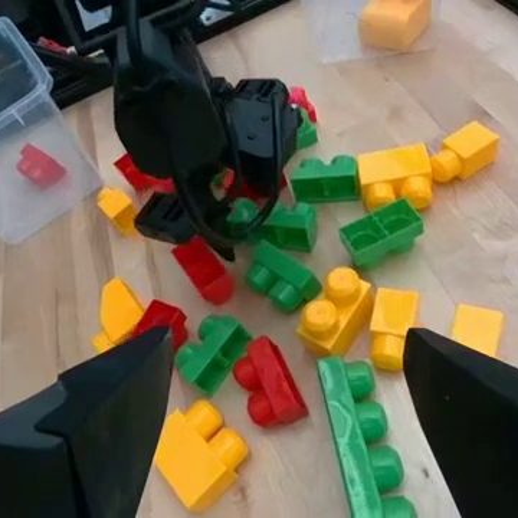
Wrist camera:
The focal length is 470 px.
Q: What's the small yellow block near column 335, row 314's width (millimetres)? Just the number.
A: 64
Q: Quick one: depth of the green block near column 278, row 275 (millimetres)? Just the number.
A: 401
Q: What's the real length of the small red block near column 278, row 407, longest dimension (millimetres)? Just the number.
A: 64
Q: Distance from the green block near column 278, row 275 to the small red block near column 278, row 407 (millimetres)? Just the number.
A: 113
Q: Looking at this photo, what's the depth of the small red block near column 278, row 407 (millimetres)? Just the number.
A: 342
